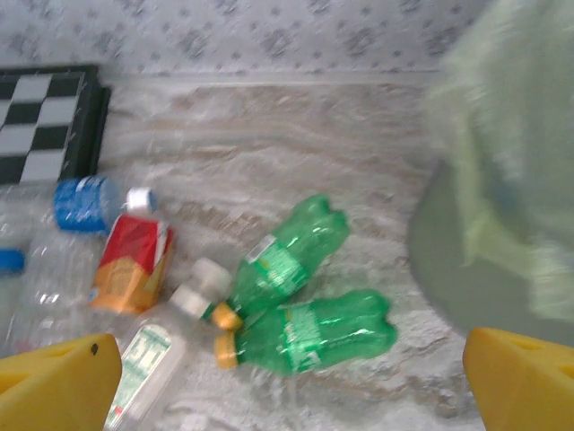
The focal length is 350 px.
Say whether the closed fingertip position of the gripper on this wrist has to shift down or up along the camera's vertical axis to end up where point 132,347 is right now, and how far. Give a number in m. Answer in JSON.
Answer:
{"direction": "down", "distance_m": 0.074}

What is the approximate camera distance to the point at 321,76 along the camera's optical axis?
0.506 meters

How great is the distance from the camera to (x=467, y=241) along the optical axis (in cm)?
22.2

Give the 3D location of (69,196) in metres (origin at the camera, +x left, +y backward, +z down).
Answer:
(0.218, -0.346, -0.020)

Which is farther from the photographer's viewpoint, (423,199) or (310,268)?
(423,199)

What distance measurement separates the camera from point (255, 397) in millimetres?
326

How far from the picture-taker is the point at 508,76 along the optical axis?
13.5cm

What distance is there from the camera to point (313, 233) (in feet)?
1.086

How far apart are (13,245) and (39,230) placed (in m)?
0.036

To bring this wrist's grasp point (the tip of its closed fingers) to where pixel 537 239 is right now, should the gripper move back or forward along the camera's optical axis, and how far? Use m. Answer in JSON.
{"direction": "forward", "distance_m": 0.064}

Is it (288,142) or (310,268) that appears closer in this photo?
(310,268)

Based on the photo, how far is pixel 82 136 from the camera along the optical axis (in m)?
0.408

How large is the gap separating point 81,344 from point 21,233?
343mm

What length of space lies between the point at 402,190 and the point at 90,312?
1.170 ft

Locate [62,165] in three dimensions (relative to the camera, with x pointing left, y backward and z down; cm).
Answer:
(25.2, -38.8, -5.6)

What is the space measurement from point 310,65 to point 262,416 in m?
0.455

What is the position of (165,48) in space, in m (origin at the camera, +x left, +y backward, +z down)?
(0.172, -0.486, -0.233)

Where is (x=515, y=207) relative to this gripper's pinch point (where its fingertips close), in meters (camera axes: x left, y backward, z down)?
(-0.104, -0.068, -0.039)

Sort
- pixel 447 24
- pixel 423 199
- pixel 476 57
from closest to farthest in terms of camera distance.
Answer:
1. pixel 476 57
2. pixel 423 199
3. pixel 447 24

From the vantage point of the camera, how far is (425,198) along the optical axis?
389mm

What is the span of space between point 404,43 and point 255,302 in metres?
0.409

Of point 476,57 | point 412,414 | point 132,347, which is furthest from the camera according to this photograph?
point 412,414

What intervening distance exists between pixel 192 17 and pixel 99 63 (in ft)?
0.452

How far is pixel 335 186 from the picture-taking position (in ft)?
1.392

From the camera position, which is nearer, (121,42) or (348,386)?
(348,386)

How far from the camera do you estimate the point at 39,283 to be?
315 millimetres

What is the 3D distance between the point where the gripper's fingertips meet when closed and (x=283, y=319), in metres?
0.214
